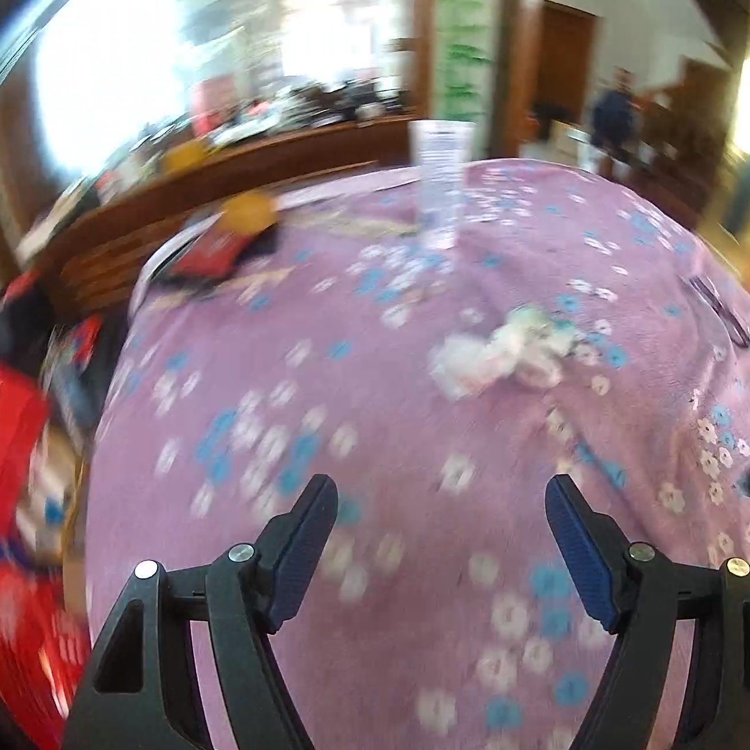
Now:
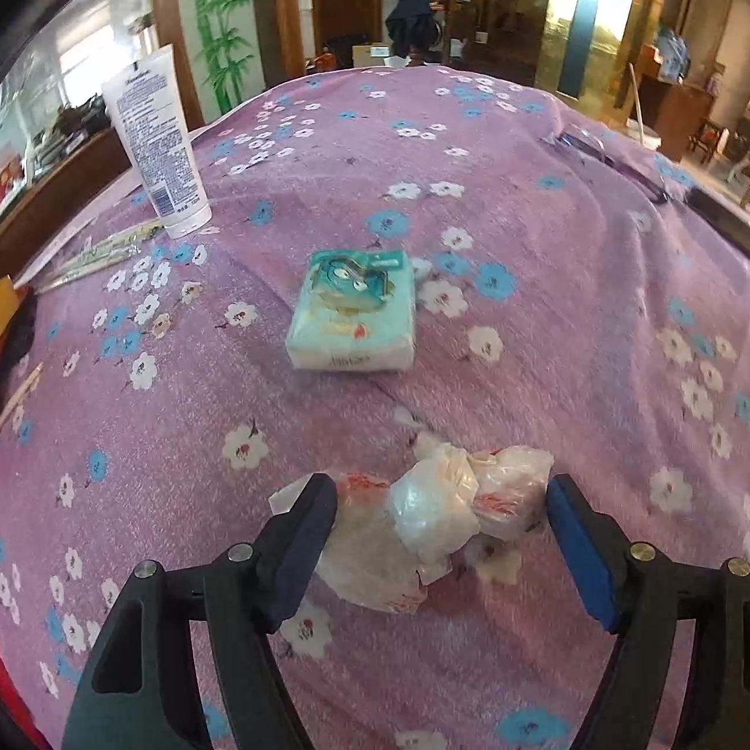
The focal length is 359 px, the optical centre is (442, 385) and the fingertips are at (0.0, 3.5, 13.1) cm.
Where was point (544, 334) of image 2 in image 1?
[632, 392]
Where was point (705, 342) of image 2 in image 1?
[730, 438]
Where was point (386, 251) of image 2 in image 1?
[562, 318]
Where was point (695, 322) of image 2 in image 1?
[728, 423]
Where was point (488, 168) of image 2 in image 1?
[636, 289]
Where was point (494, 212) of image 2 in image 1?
[630, 318]
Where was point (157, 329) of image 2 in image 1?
[410, 296]
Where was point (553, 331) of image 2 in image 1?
[637, 392]
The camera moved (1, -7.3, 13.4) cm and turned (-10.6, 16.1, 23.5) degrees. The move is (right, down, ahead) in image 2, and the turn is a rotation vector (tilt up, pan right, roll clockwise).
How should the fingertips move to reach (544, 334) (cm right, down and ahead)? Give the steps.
Same point in image 1: (632, 392)
Lens distortion: too large to triangulate
Depth ≈ 17.8 cm
Right of the camera ≈ 5.2 cm
Down from the camera ≈ -2.6 cm
From the fingertips = (right, down, depth) - fingertips = (5.2, -2.6, 17.8) - (0.0, 3.5, 13.1) = (5.2, -6.1, 4.7) cm
Between the fingers? no
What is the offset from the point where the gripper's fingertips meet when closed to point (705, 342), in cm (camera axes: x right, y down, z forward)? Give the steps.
Same point in image 1: (730, 438)
Lens distortion: too large to triangulate
Depth ≈ 18.5 cm
Right of the camera ≈ 17.0 cm
Down from the camera ≈ -2.8 cm
From the fingertips = (right, down, depth) - fingertips = (17.0, -2.8, 18.5) - (0.0, 3.5, 13.1) = (17.0, -6.3, 5.4) cm
Between the fingers? no
